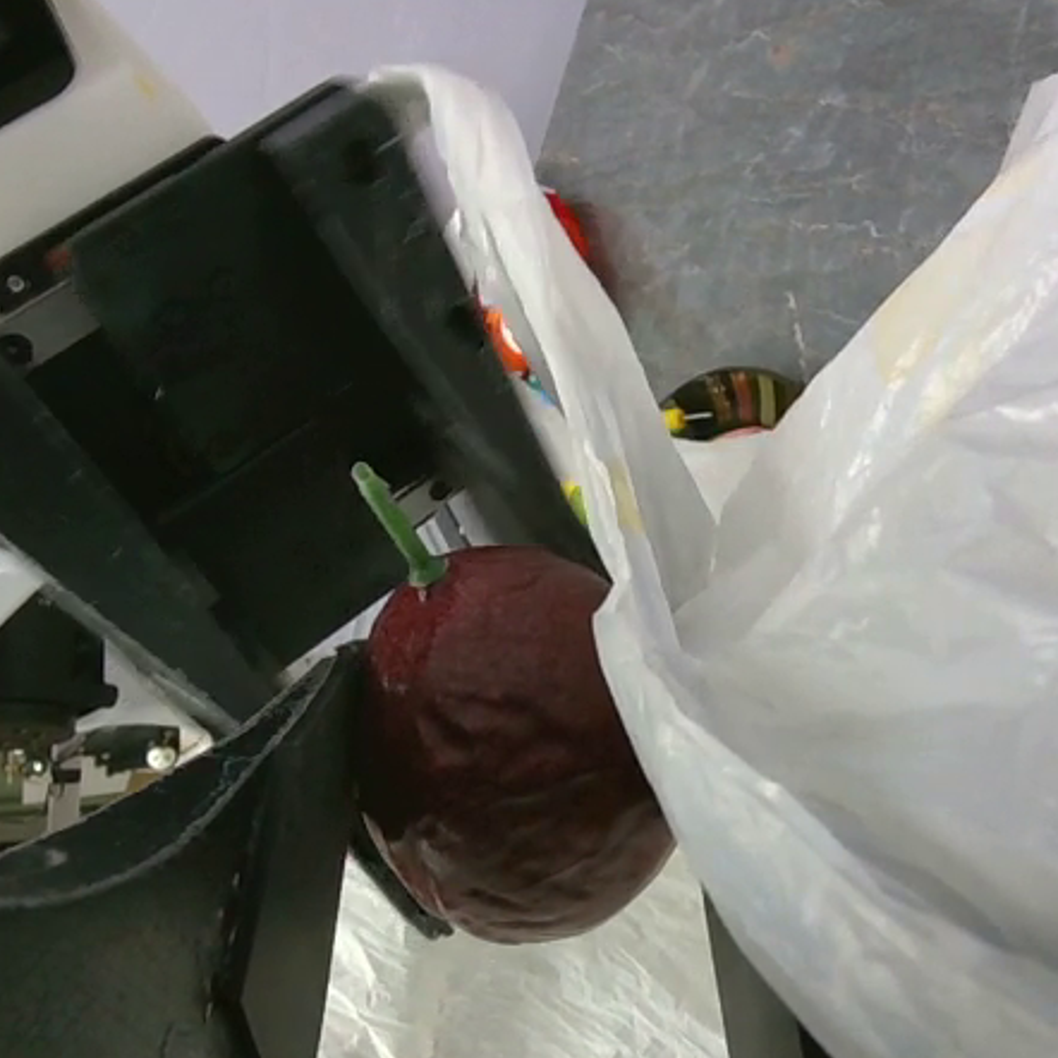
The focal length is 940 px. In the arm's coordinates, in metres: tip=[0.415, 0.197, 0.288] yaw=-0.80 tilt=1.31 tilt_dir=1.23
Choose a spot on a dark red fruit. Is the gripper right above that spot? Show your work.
Dark red fruit: at (506, 795)
Spot straight below the gripper: (524, 676)
Gap right in the picture: about 0.016 m
Gap up in the picture: about -0.017 m
Picture right, in the arm's axes = (cos(yaw), sin(yaw)) = (cos(-0.80), sin(-0.80)) = (0.697, -0.717)
Picture up, in the arm's axes = (-sin(yaw), cos(yaw)) = (0.717, 0.697)
Move = gap right * picture right + gap up * picture up = 0.016 * (0.697, -0.717) + (-0.017) * (0.717, 0.697) = (-0.001, -0.023) m
Target = tip + move = (0.415, 0.197) + (-0.001, -0.023) = (0.414, 0.174) m
Distance to move = sqrt((-0.001)^2 + (-0.023)^2) = 0.023 m
Lined up (within 0.02 m)? 0.023 >= 0.02, so no
